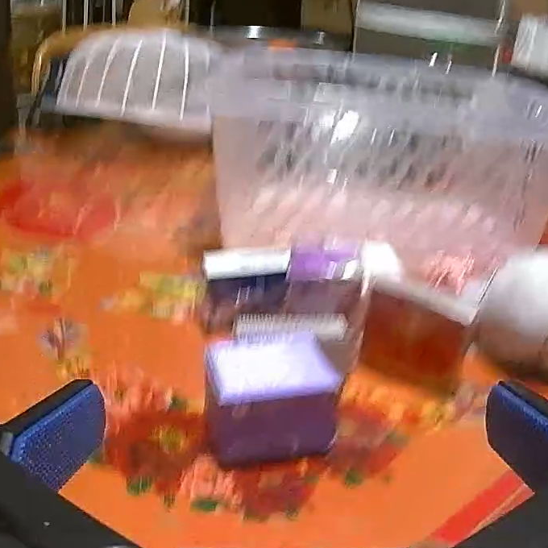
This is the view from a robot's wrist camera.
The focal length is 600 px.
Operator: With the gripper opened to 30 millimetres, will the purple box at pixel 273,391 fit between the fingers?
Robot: no
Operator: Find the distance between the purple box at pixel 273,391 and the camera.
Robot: 243 millimetres
